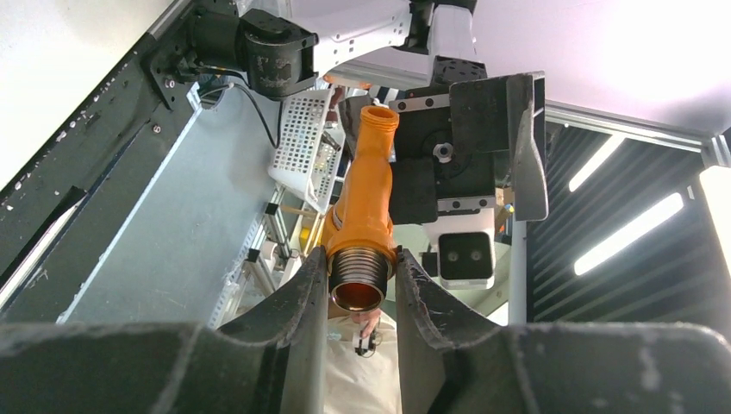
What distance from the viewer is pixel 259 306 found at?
8.6 centimetres

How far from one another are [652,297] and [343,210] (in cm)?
295.3

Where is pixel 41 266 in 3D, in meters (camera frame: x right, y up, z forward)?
(-0.281, -0.050, 0.316)

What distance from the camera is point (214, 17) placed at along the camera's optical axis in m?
0.429

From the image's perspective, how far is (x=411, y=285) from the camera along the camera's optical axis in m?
0.100

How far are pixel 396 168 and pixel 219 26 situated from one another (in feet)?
0.984

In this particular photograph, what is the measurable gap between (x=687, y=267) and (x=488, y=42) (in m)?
2.309

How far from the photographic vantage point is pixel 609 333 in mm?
33

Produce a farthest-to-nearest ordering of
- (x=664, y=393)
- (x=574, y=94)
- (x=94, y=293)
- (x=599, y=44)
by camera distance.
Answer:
(x=574, y=94), (x=599, y=44), (x=94, y=293), (x=664, y=393)

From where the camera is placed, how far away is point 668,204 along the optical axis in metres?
2.245

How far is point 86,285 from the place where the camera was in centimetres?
37.1

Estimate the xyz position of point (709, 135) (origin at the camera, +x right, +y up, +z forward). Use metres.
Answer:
(0.706, 0.150, 0.757)

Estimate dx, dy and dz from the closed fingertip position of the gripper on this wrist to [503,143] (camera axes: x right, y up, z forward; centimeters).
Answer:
(9.6, 6.2, 10.5)

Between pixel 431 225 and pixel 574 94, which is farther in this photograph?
pixel 574 94

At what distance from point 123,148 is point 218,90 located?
0.188 meters

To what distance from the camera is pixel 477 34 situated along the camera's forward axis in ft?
2.335

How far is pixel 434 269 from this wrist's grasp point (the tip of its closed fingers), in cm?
16.1

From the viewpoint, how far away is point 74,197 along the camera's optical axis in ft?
1.100

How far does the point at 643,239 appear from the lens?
255.1cm

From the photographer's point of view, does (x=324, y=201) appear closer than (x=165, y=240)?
No

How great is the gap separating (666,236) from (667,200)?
26.1cm

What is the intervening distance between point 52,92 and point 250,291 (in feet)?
2.144

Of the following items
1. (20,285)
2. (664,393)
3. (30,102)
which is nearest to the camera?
(664,393)

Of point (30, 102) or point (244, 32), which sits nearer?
point (30, 102)

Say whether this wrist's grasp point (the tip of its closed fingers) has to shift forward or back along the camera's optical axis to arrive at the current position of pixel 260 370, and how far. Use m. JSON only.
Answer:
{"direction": "back", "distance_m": 0.100}

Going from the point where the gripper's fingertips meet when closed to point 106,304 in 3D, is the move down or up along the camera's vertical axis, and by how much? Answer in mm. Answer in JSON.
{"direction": "down", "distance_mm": 88}

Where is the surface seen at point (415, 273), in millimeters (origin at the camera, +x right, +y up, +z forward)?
(14, -19, 109)
